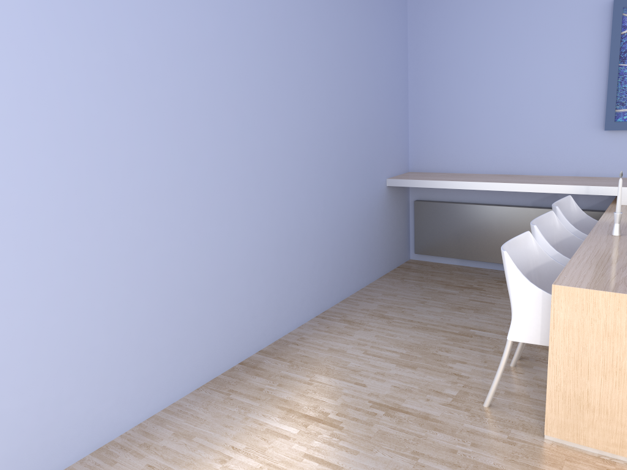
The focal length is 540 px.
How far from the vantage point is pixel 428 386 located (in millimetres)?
2889

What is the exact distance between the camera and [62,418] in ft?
7.66

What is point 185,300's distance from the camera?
9.39ft

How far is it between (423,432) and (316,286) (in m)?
1.58

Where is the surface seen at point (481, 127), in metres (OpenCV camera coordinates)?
(1.41, -0.90, 4.56)

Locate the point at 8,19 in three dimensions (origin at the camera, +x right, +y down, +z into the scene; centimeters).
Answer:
(-113, -80, 201)

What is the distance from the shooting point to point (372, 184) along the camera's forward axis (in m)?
4.45

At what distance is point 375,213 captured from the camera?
14.9ft

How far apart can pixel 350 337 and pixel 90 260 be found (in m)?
1.77

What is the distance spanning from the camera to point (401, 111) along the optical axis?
4782 mm

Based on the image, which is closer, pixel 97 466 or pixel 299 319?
pixel 97 466

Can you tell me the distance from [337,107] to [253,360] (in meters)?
1.88

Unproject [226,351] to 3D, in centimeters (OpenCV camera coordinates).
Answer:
(-51, 68, 317)

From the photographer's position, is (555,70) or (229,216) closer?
(229,216)

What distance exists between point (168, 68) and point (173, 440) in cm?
177

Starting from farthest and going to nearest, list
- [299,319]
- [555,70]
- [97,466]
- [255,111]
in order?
[555,70]
[299,319]
[255,111]
[97,466]

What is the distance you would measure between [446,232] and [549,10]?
6.33ft

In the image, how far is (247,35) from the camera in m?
3.08

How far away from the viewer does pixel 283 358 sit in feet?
10.8

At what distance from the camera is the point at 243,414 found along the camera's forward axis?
2721 millimetres

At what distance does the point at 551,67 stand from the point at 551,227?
62.2 inches

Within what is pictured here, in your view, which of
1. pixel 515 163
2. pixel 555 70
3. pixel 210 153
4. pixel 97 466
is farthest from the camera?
pixel 515 163

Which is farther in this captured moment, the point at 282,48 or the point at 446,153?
the point at 446,153
